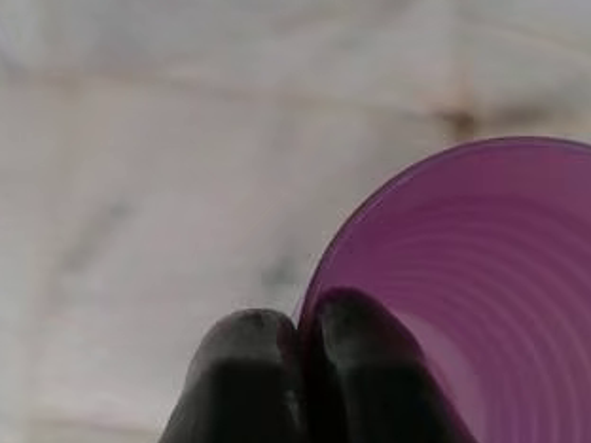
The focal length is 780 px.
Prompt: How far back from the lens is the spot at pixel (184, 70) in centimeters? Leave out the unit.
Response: 81.2

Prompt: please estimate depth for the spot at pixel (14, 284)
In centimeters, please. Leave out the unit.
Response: 76.1

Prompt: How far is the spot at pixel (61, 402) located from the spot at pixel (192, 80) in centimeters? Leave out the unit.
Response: 35.4

